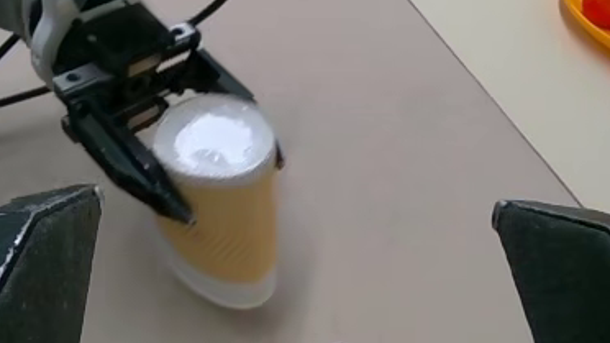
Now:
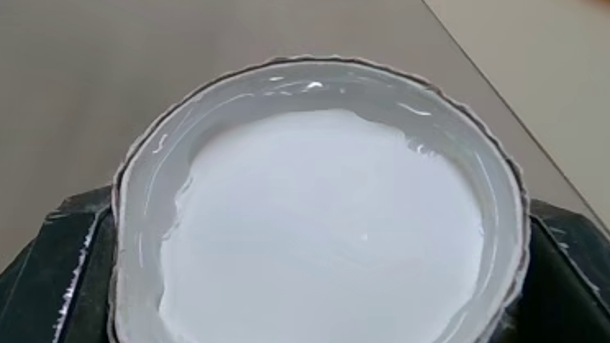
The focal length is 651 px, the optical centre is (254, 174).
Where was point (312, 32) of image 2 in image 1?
[383, 116]
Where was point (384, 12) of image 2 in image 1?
[446, 97]
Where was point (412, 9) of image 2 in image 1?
[472, 94]
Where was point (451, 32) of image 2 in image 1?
[507, 115]
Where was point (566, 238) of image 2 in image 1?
on the gripper
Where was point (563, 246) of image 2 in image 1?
on the gripper
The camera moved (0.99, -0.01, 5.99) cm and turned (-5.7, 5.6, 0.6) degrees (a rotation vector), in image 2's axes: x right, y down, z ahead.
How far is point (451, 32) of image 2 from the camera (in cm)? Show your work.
Match in image 1: (507, 115)
Lens distortion: small
Corrected for the turn = (507, 115) rotated by (5.7, -5.6, -0.6) degrees = (438, 50)
Disparity in y = 50 - 32 = 18 px
Pixels from centre = 50 - 174 = -124 px
Depth = (focal length · move down - pixels from centre · move ahead) / disparity = (651 · (-0.01) - (-124) · 5.99) / 18 = (-6.51 - (-742.76)) / 18 = 736.25 / 18 = 40.9 cm
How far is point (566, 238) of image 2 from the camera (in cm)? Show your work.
Match in image 1: it moves with the camera, so can't triangulate
Estimated depth ≈ 7.5 cm
